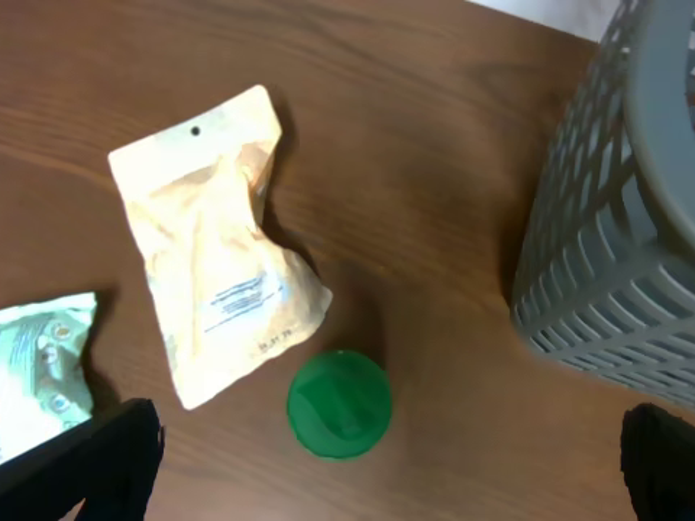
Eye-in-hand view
Guess how far the green plastic lid at x=339, y=405 is from the lens.
Around 28.9 cm.

Along the optical axis, what's the offset from the small pale green plastic sachet at x=32, y=379 to point x=20, y=245?
Around 8.4 cm.

Determine whether the crinkled cream paper pouch at x=217, y=246 is positioned at a distance of less than 50 cm from the camera. Yes or no?
Yes.

Note to self: check how much farther point x=453, y=329 is from the camera than point x=319, y=384.
Around 9.8 cm.

Quick one: point x=78, y=275 nearer the lens than point x=377, y=73? Yes or no?
Yes.

I'd like the distance from the camera to point x=65, y=243.
Around 40.8 cm.

What depth would a depth sensor at the camera report for point x=439, y=277?
Around 40.7 cm.

